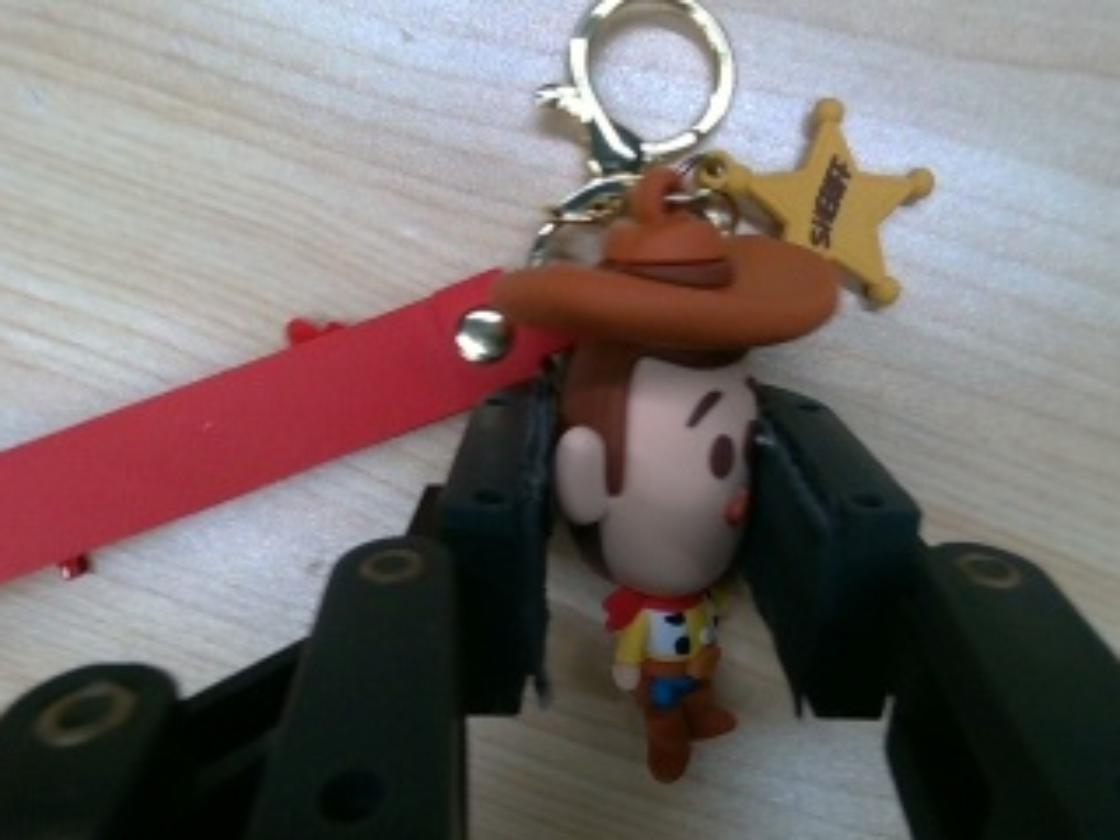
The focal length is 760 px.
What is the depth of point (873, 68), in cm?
10.9
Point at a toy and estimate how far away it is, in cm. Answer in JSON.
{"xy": [638, 488], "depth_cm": 7.9}
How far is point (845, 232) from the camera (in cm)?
10.7
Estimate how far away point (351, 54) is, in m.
0.109
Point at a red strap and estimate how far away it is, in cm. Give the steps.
Location: (40, 502)
Endpoints: (168, 392), (208, 504)
Size in pixels = sqrt((208 - 168)^2 + (504 - 392)^2) = 119 px
Physical size: about 1.6 cm
Depth = focal length * physical size / size in pixels = 760 * 1.6 / 119 = 10.2 cm
